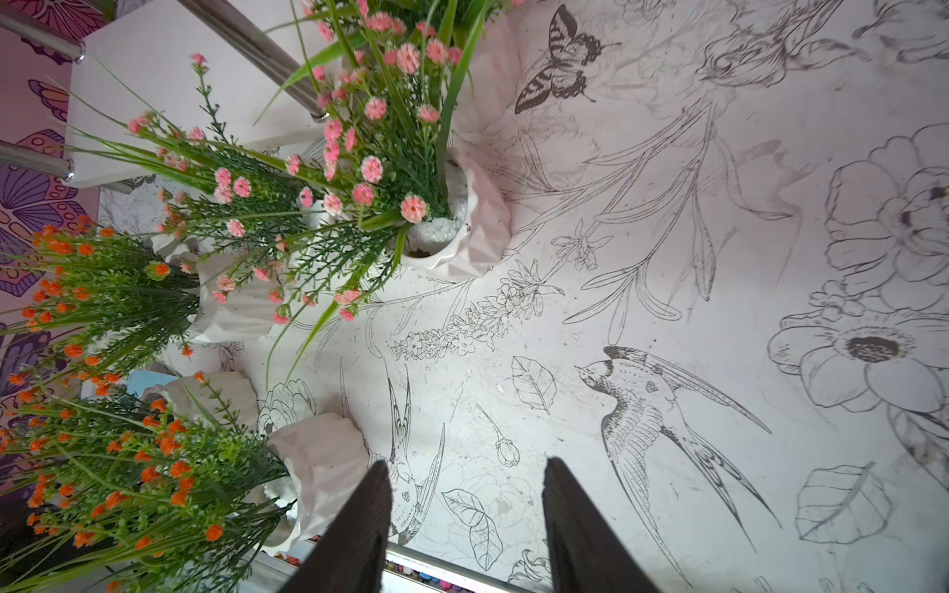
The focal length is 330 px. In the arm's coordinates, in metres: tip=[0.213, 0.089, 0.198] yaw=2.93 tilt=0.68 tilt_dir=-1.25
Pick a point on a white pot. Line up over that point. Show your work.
White pot: pixel (318, 445)
Spot straight below the gripper: (557, 384)
Offset right in the image ≈ -0.201 m
Offset up in the image ≈ -0.056 m
Image right, in the arm's axes = (cos(yaw), sin(yaw)) = (cos(2.93), sin(2.93)) = (-0.978, 0.210)
Image up, in the arm's axes = (-sin(yaw), cos(yaw)) = (-0.210, -0.978)
Move = offset right * image right + offset up * image up = -0.201 * (-0.978, 0.210) + (-0.056) * (-0.210, -0.978) = (0.208, 0.013) m
Target = tip + move = (0.213, 0.089) + (0.208, 0.013) = (0.421, 0.102) m
Length of the move = sqrt(0.208^2 + 0.013^2) = 0.208 m
Lined up before the move (within 0.02 m)? 0.208 >= 0.02, so no
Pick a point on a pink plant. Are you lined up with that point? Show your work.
Pink plant: pixel (370, 163)
Spot straight below the gripper: (557, 384)
Offset right in the image ≈ -0.062 m
Offset up in the image ≈ 0.112 m
Image right, in the arm's axes = (cos(yaw), sin(yaw)) = (cos(2.93), sin(2.93)) = (-0.978, 0.210)
Image up, in the arm's axes = (-sin(yaw), cos(yaw)) = (-0.210, -0.978)
Move = offset right * image right + offset up * image up = -0.062 * (-0.978, 0.210) + 0.112 * (-0.210, -0.978) = (0.037, -0.123) m
Target = tip + move = (0.213, 0.089) + (0.037, -0.123) = (0.250, -0.034) m
Length of the move = sqrt(0.037^2 + (-0.123)^2) = 0.128 m
Lined up (within 0.02 m)? 0.128 >= 0.02, so no
